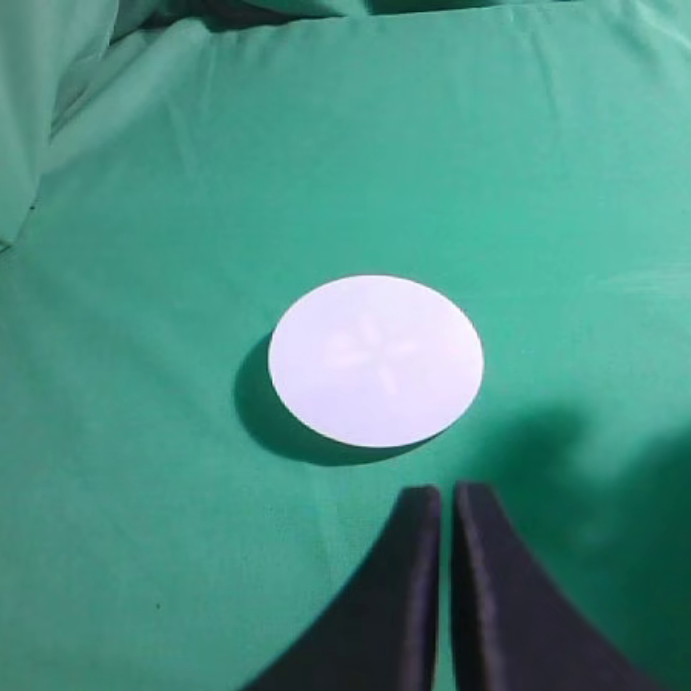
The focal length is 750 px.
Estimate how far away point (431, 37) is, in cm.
66.0
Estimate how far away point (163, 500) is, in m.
0.376
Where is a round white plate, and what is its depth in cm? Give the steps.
Pixel: (376, 360)
Endpoints: (268, 361), (482, 361)
Apparent size = 482 - 268 = 214 px
True size ≈ 11.8 cm
Depth = focal length × true size / apparent size = 750 × 11.8 / 214 = 41.4 cm
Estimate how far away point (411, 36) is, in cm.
66.3
